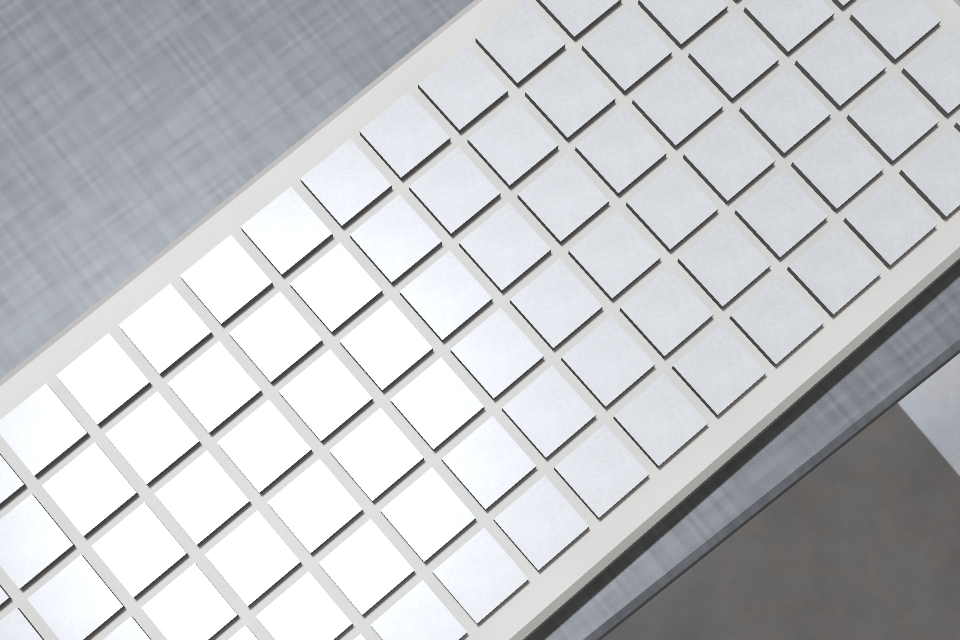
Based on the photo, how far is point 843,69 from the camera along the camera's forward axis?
489 mm

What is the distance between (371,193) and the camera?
481mm

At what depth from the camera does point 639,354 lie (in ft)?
1.545

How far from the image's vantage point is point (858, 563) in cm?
109.3

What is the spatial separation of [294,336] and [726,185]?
112 mm

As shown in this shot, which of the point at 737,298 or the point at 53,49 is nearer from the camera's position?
the point at 737,298

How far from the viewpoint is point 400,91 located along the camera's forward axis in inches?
19.30

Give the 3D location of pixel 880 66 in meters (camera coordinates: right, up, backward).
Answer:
(0.100, 0.063, -0.489)

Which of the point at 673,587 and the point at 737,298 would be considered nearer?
the point at 737,298

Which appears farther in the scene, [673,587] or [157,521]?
[673,587]

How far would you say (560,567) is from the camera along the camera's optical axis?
46.1 cm

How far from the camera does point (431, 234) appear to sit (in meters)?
0.478

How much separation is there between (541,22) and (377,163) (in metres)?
0.055

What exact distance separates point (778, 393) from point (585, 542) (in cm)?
5.9

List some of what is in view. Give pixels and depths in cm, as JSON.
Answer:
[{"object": "keyboard", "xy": [483, 323], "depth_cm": 47.3}]

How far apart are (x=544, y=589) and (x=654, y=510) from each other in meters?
0.032

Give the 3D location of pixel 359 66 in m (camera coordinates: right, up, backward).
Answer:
(-0.031, 0.066, -0.507)

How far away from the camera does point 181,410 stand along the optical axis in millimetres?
470
